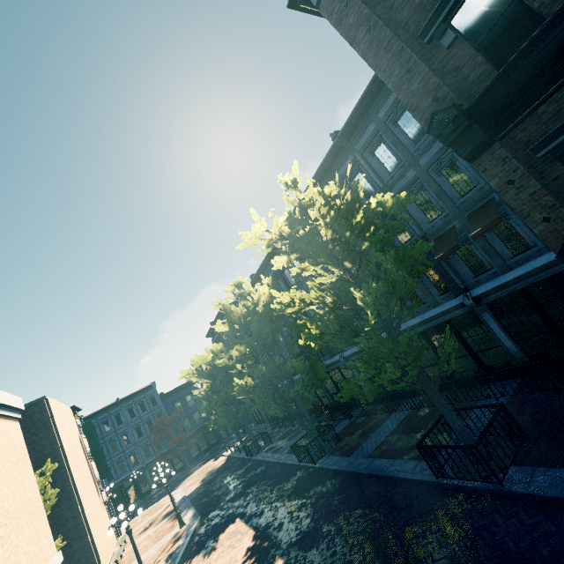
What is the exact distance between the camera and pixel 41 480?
48.1 ft

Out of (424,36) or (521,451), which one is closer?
(424,36)

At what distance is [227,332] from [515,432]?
12959mm

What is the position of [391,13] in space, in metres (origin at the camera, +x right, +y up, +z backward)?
(3.00, 7.33, -7.71)

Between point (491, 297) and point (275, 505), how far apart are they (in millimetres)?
13567

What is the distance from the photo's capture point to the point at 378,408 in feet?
53.1

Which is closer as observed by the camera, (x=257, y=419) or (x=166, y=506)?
(x=166, y=506)

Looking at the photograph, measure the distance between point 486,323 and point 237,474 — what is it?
69.2ft

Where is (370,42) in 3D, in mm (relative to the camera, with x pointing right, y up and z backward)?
(2554, 6900, -8133)

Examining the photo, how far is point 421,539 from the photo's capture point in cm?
703

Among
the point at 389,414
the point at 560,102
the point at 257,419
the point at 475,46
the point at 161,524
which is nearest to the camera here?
the point at 560,102

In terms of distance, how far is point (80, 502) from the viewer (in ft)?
58.9

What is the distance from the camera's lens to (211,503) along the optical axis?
19422 millimetres

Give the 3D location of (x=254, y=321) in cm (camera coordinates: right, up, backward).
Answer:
(-151, -214, -1536)

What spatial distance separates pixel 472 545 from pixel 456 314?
8889mm

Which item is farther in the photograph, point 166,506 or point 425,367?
point 166,506

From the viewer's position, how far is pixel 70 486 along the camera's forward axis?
18.0m

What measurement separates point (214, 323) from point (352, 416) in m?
25.2

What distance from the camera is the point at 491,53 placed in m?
6.50

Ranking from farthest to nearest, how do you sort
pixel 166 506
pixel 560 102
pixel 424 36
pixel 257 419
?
pixel 257 419 > pixel 166 506 > pixel 424 36 > pixel 560 102

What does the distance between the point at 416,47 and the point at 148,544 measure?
28814mm

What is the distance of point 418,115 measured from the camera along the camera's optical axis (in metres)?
7.77

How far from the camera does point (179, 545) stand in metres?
15.3
